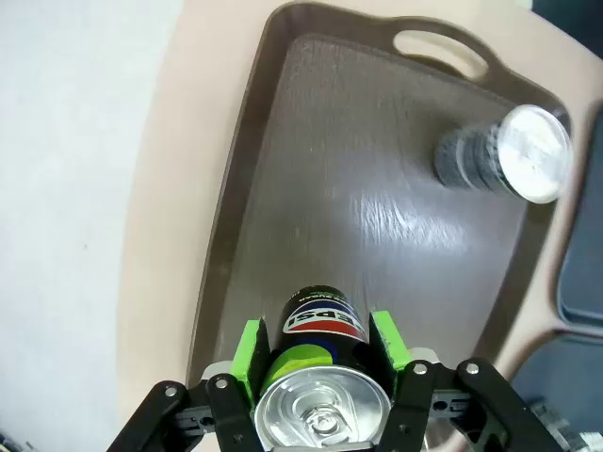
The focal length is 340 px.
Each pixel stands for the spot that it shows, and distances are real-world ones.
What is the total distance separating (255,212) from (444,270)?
17.3 centimetres

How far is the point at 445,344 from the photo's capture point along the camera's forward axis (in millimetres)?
300

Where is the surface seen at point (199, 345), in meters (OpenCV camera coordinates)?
(-0.093, 0.104, 0.291)

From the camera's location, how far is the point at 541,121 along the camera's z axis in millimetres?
148

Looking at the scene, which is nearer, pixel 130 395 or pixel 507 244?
pixel 507 244

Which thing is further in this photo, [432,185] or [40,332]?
[40,332]

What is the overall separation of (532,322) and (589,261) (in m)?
0.098

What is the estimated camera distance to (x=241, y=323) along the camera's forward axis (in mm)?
303

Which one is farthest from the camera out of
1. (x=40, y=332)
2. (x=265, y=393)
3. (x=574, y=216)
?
(x=40, y=332)

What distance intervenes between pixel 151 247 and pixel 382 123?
0.759 ft

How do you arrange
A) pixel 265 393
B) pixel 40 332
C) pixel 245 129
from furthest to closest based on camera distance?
pixel 40 332 > pixel 245 129 > pixel 265 393

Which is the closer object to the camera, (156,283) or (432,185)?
(432,185)

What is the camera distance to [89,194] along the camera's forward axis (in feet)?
0.948

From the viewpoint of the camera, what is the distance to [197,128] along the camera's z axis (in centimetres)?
27.2

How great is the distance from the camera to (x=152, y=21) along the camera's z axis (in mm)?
254

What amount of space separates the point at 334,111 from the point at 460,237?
154 mm

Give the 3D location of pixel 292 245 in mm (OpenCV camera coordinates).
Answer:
(-8, 12, 286)

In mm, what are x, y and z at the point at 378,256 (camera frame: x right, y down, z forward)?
(65, 22, 285)

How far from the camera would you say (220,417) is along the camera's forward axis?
0.080 metres

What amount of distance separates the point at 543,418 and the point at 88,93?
603mm

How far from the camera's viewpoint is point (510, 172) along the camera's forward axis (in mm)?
154

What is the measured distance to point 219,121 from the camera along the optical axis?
27.0cm

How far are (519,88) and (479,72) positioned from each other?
0.132 feet
